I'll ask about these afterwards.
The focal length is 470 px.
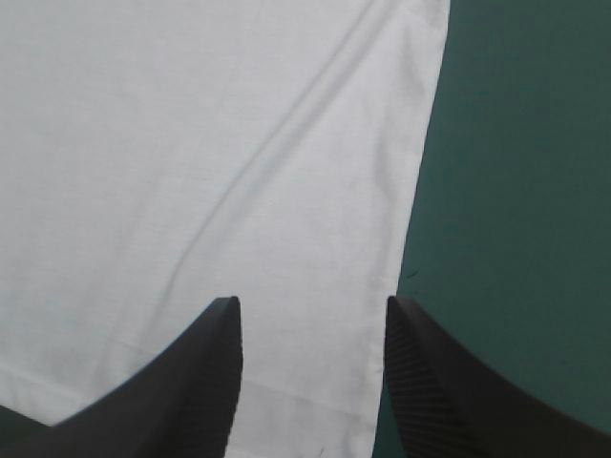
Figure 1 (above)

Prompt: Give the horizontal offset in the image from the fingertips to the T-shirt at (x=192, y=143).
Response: 77 mm to the left

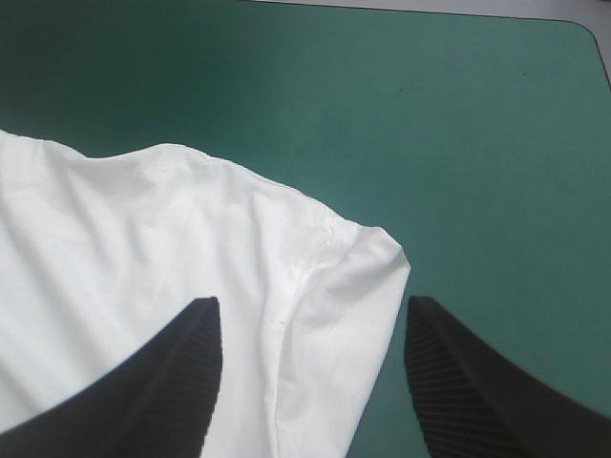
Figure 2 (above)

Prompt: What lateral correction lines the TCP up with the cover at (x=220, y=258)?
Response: 74 mm to the left

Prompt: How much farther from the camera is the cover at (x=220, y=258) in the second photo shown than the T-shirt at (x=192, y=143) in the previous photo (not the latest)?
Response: 88 mm

